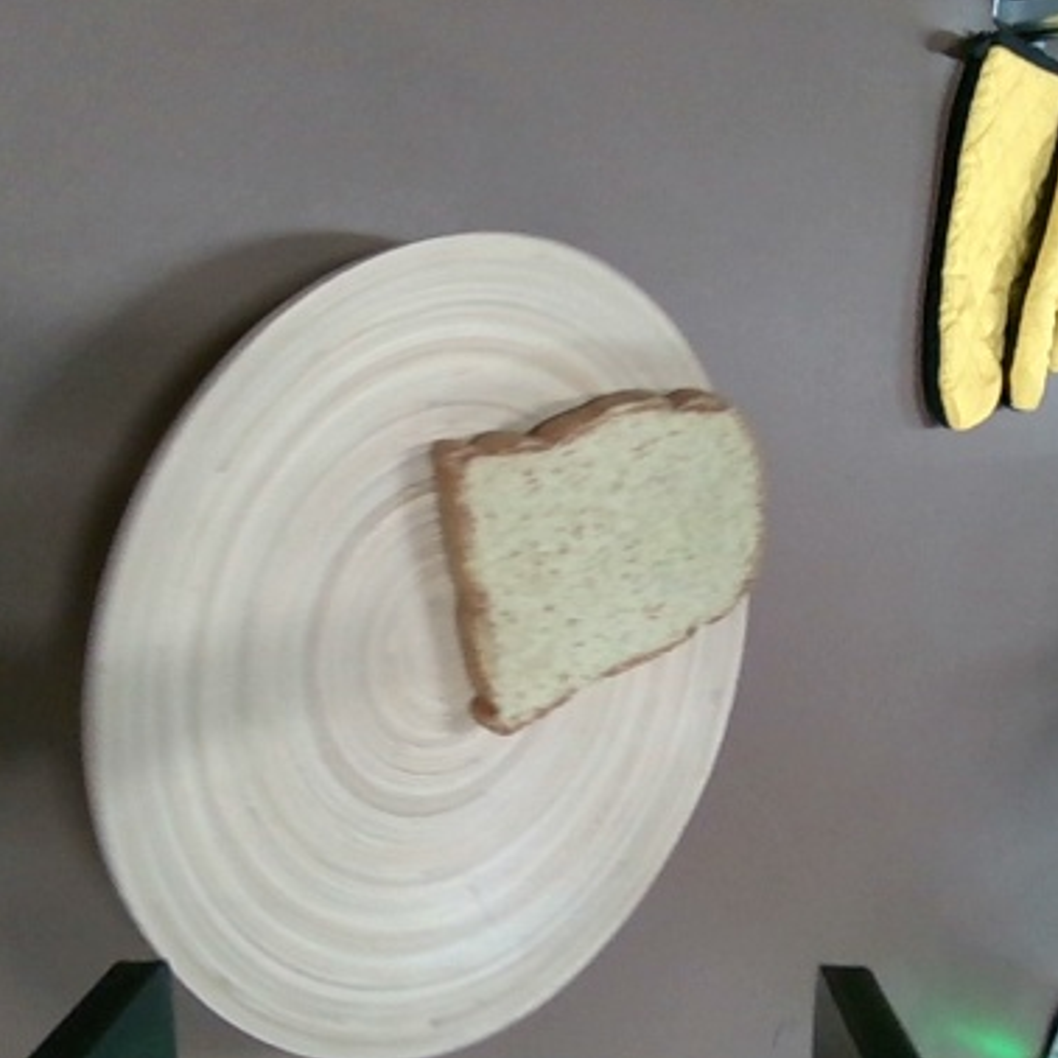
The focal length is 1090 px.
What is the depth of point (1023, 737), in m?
0.962
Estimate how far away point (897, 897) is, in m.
0.817
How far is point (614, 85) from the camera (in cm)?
44.1
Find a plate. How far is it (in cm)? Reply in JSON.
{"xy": [370, 874], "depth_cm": 40.4}
